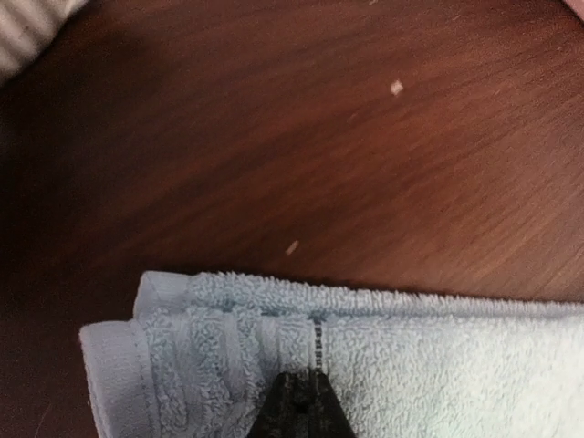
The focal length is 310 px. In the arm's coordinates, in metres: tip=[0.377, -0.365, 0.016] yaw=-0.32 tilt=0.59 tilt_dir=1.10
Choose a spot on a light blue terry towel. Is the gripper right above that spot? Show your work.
Light blue terry towel: pixel (424, 365)
Going straight down, the gripper lands at: (302, 387)
Gap right in the picture ≈ 0.042 m
Gap up in the picture ≈ 0.007 m
Picture right, in the arm's axes = (cos(yaw), sin(yaw)) = (cos(-0.32), sin(-0.32)) = (0.949, -0.315)
Picture up, in the arm's axes = (-sin(yaw), cos(yaw)) = (0.315, 0.949)
Move = gap right × picture right + gap up × picture up = 0.042 × (0.949, -0.315) + 0.007 × (0.315, 0.949) = (0.042, -0.007) m
Goal = tip + move = (0.377, -0.365) + (0.042, -0.007) = (0.419, -0.372) m
Distance to move = √(0.042² + (-0.007)²) = 0.043 m
Lined up (within 0.02 m)? 0.043 ≥ 0.02, so no
